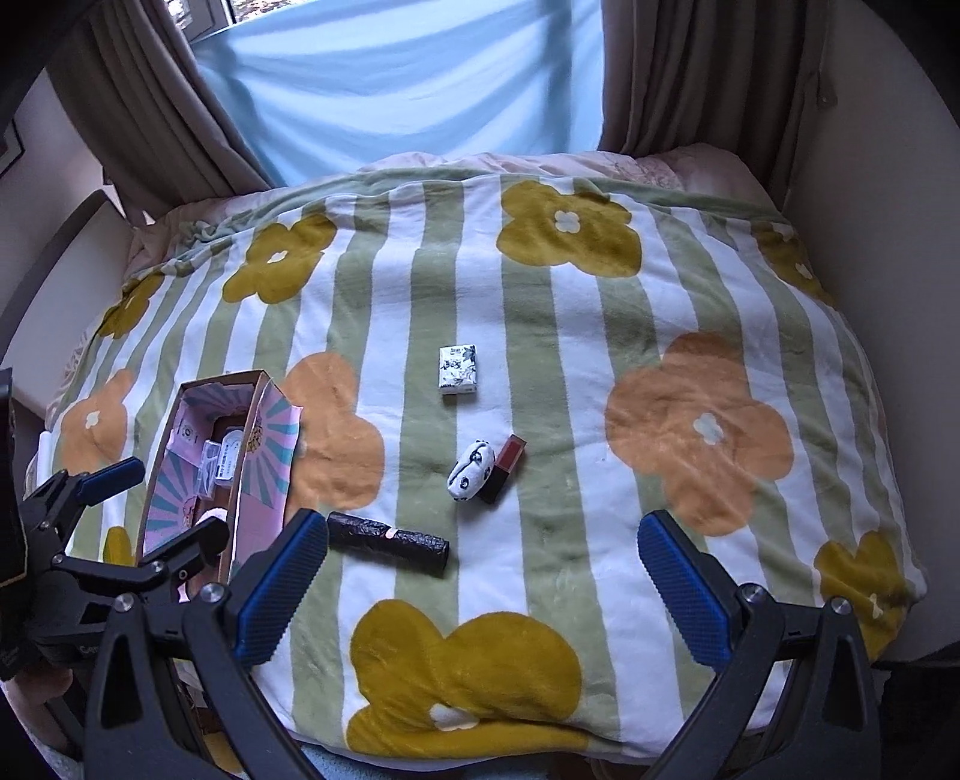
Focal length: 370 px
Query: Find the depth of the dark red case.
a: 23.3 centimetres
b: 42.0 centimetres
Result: b
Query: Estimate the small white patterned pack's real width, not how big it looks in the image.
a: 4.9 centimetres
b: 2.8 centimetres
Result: a
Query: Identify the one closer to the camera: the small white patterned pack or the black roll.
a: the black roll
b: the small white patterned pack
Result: a
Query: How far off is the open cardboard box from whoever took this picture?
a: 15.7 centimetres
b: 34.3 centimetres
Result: b
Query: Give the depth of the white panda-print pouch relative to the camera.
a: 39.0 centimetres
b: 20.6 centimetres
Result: a
